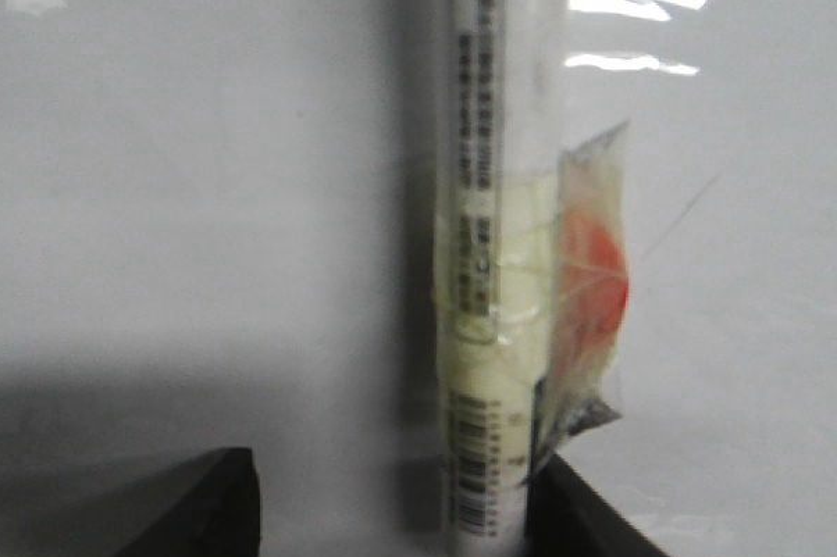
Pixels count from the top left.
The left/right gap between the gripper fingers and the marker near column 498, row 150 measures 0.5 in to the right.
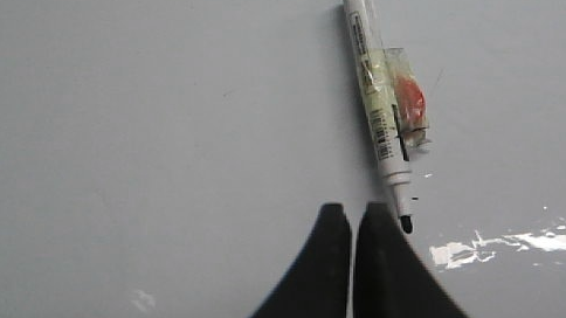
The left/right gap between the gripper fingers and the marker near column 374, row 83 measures 0.5 in to the right.
